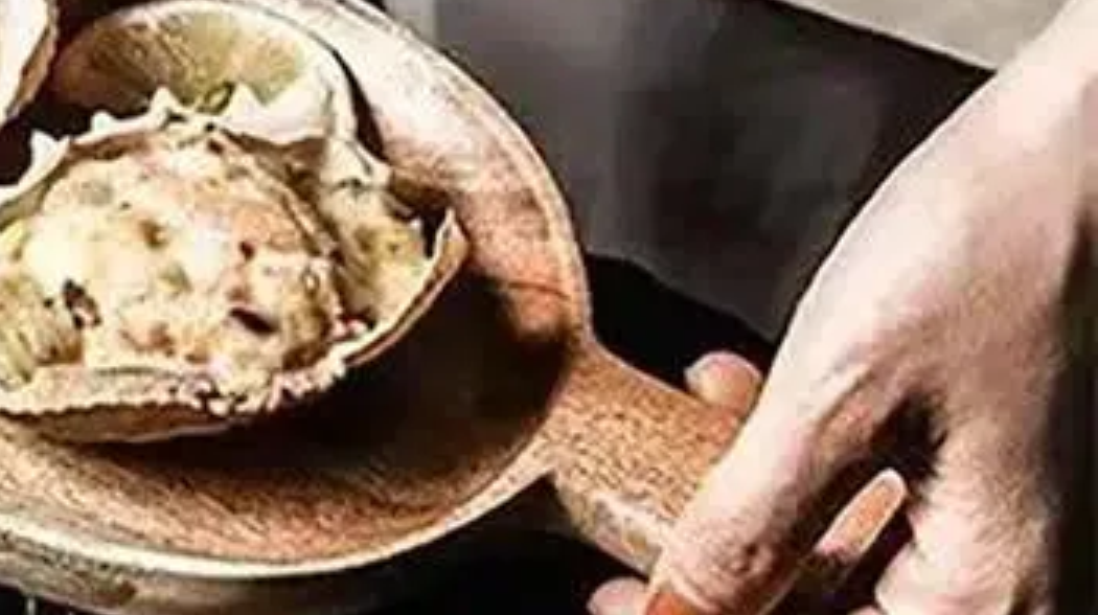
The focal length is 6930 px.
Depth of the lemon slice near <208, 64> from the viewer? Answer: 1.2 m.
